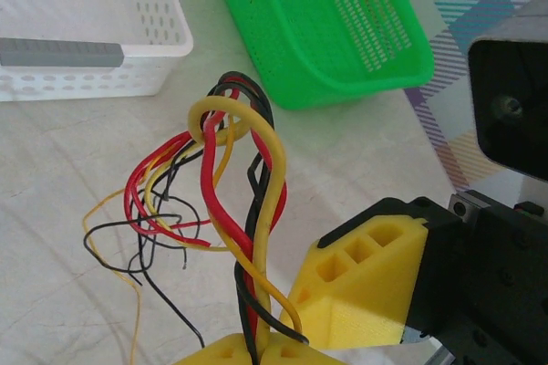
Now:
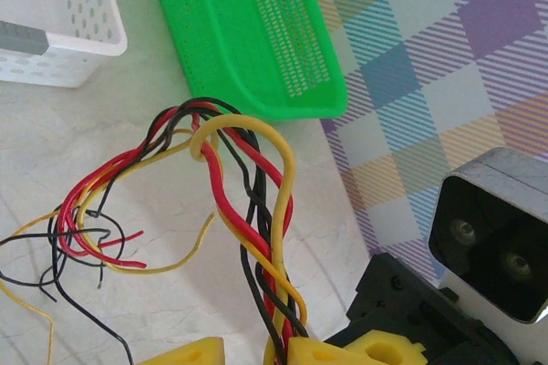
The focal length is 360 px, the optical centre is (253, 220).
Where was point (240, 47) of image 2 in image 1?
[309, 30]
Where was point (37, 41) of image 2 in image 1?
[114, 54]
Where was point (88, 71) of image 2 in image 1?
[163, 76]
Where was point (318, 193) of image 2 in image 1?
[409, 172]
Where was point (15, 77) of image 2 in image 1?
[102, 92]
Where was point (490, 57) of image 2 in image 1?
out of view
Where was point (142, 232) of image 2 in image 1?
hidden
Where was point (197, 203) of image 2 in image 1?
hidden
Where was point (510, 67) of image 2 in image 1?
out of view
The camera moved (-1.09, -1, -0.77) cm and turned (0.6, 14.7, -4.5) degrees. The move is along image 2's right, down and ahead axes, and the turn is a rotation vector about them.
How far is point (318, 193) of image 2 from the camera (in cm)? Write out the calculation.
In image 1: (409, 172)
Lens distortion: small
Corrected for the turn = (409, 172) rotated by (-0.6, -14.7, 4.5) degrees = (311, 187)
Shift in x = 311 - 318 = -7 px, too small to triangulate
Estimated depth ≈ 60.4 cm
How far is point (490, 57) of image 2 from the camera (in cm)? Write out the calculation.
In image 1: out of view, so can't triangulate
Estimated depth ≈ 55.9 cm
